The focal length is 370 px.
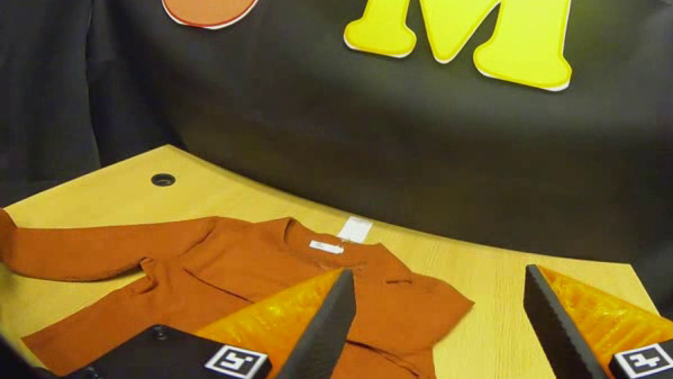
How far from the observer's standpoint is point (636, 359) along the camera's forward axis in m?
0.059

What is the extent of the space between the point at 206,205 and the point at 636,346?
2.466 ft

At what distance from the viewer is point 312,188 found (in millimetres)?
770

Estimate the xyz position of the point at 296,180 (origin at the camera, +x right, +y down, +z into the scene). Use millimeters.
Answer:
(-87, -19, 771)

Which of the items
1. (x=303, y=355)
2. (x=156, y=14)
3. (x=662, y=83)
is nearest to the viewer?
(x=303, y=355)

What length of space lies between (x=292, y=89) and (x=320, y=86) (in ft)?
0.198

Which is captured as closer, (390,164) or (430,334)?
(430,334)

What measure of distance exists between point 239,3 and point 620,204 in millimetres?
889

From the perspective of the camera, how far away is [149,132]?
0.904 m

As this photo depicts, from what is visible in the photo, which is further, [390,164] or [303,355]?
[390,164]

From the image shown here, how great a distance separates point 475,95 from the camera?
546mm

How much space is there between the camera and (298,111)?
66.5 cm

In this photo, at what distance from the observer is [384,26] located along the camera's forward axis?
0.538 metres

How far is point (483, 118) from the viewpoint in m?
0.557

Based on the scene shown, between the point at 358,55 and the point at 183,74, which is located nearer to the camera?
the point at 358,55

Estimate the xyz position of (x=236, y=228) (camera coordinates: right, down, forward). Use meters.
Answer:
(-0.196, 0.091, 0.683)

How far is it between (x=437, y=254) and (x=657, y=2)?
0.689m

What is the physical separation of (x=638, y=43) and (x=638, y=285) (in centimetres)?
58.0

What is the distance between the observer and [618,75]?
43.4 centimetres

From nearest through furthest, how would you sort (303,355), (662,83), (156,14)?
(303,355)
(662,83)
(156,14)

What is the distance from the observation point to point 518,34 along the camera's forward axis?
1.552ft

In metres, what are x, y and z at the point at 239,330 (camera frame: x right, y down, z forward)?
(-0.036, 0.055, 0.113)

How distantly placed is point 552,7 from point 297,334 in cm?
61.1
